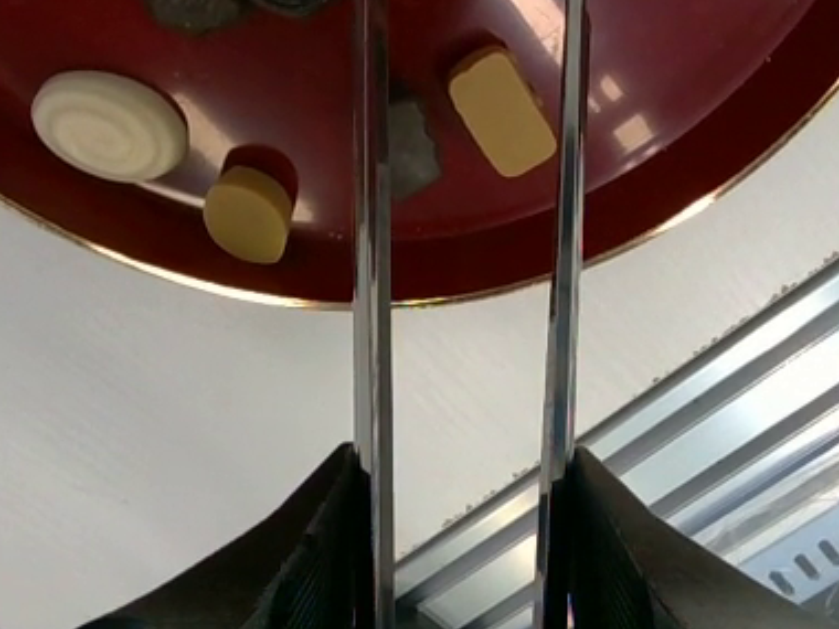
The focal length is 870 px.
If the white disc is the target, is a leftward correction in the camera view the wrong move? No.
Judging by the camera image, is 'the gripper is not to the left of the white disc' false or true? True.
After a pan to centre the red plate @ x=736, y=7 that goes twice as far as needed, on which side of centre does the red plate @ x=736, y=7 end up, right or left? Left.
